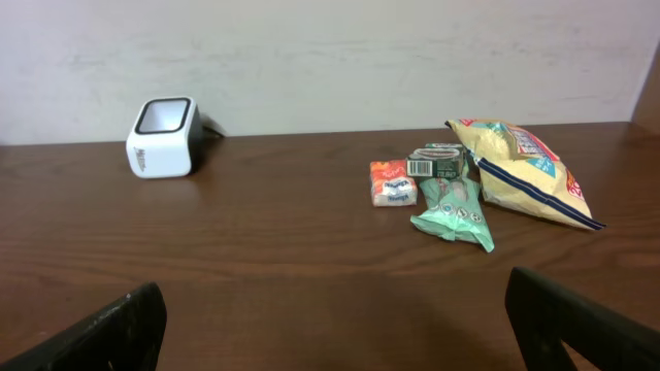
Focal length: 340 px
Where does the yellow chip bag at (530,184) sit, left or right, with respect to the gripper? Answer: right
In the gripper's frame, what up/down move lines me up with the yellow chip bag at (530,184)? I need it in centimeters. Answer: down by 7.4 cm
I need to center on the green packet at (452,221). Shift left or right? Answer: right
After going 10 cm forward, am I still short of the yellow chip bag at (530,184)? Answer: yes
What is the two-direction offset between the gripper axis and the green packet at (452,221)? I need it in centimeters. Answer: right by 12.5 cm / down by 10.3 cm
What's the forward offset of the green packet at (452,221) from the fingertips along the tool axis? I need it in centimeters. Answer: 22.1 cm
